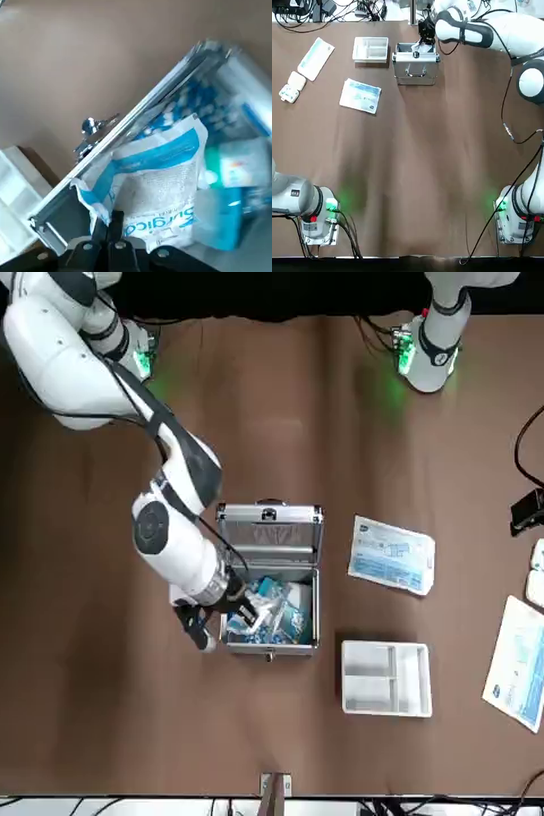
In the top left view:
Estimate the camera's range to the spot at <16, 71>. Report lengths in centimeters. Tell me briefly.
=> The spot at <16, 71> lies at roughly 36.4cm from the camera.
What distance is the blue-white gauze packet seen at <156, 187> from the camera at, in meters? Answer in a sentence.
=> Seen from the camera, the blue-white gauze packet seen at <156, 187> lies at a depth of 0.153m.
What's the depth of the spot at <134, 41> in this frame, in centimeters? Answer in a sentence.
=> The estimated depth of the spot at <134, 41> from the camera is 28.6cm.
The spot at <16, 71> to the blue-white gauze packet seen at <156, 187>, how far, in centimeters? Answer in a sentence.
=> Between the spot at <16, 71> and the blue-white gauze packet seen at <156, 187>, the distance is 30.6cm.
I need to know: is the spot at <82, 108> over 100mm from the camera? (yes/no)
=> yes
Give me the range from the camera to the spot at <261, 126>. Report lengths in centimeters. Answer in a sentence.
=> The distance between the lens and the spot at <261, 126> is 23.6cm.
